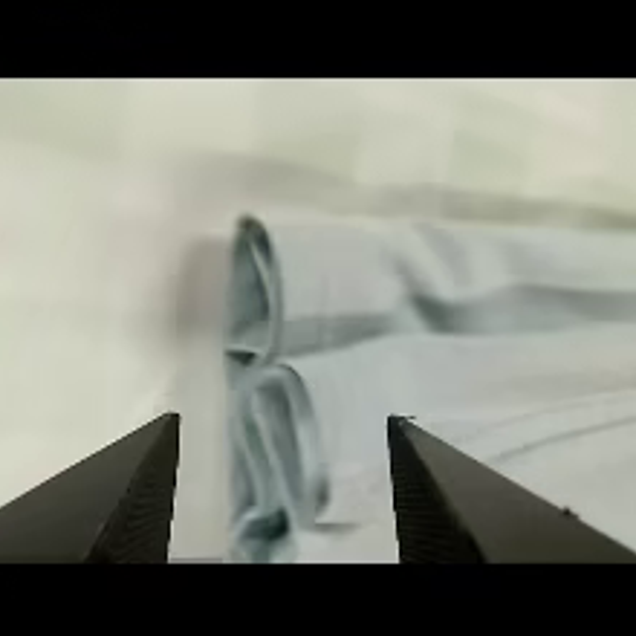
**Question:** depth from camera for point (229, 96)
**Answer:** 20.8 cm

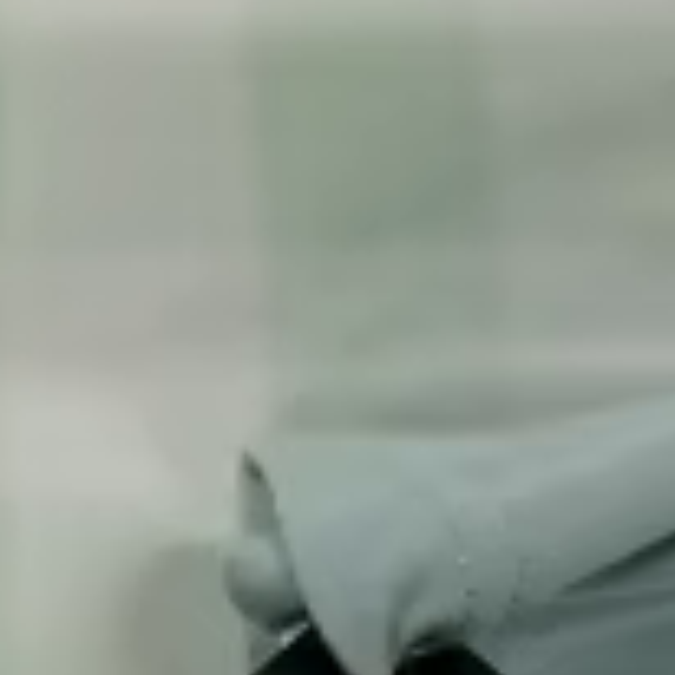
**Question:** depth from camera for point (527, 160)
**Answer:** 24.8 cm

